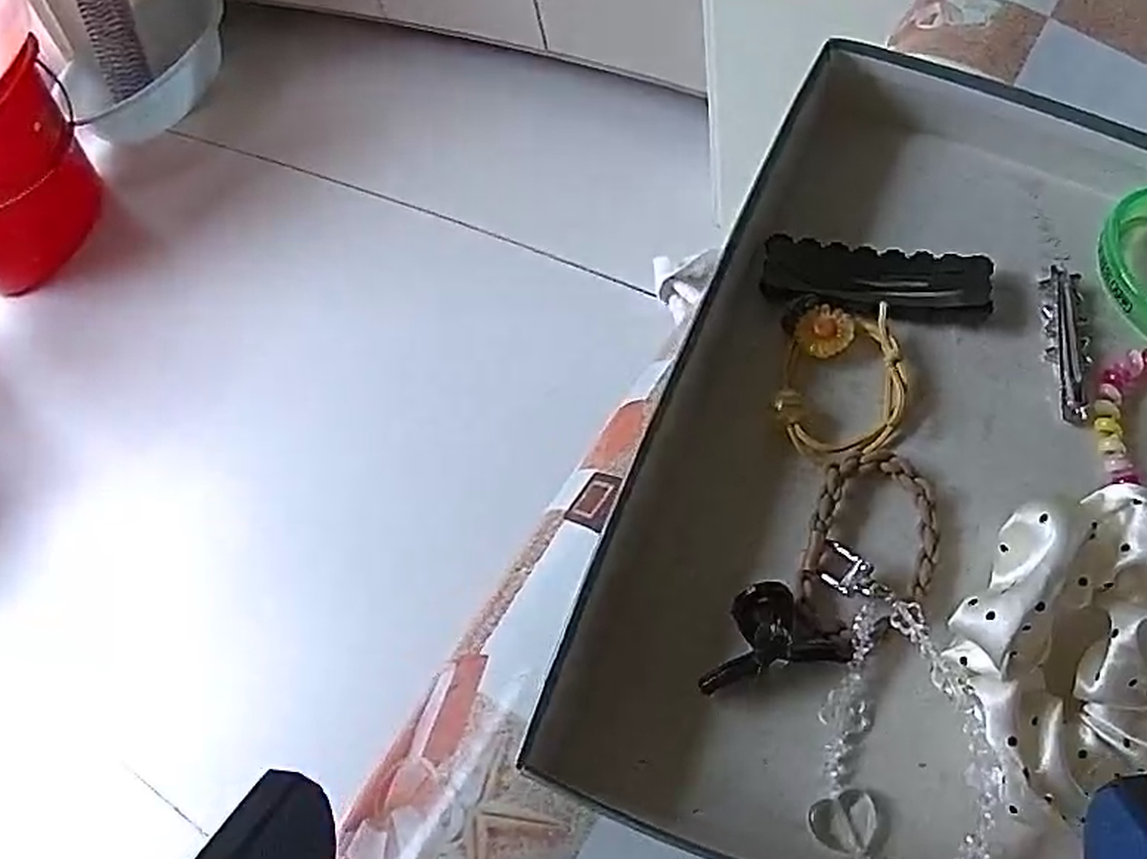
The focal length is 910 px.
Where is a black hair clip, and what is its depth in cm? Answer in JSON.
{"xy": [923, 285], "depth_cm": 29.7}
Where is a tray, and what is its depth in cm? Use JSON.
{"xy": [899, 152], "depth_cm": 33.2}
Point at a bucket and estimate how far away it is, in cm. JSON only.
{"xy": [5, 192], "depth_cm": 90.6}
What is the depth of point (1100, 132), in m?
0.306
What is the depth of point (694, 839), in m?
0.238
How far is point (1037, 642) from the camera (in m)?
0.220
